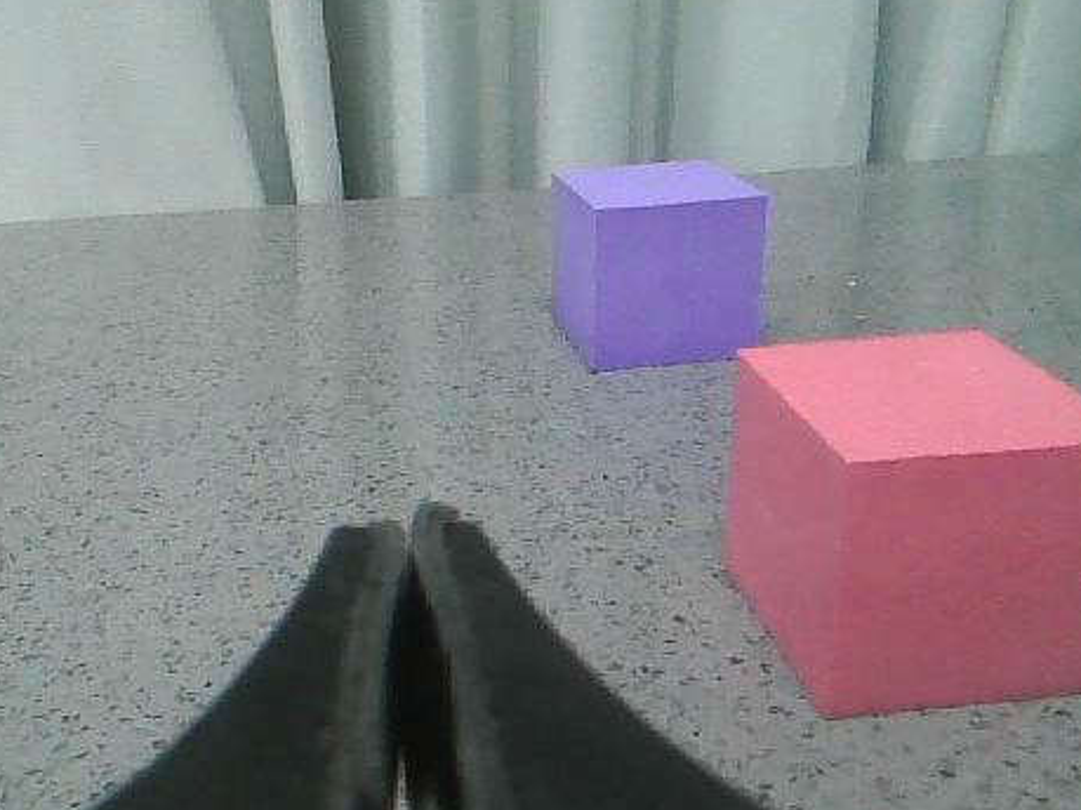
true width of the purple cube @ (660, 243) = 77 mm
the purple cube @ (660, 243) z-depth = 395 mm
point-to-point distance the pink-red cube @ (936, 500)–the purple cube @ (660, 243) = 185 mm
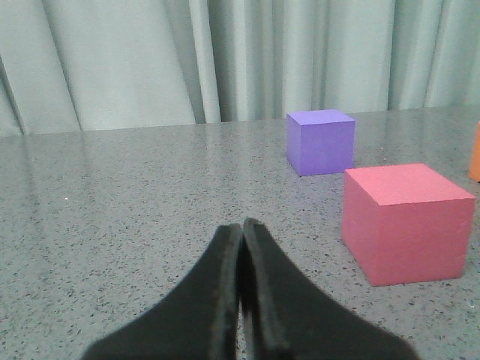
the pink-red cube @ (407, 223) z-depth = 223 mm
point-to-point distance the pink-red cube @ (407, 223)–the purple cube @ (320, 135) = 185 mm
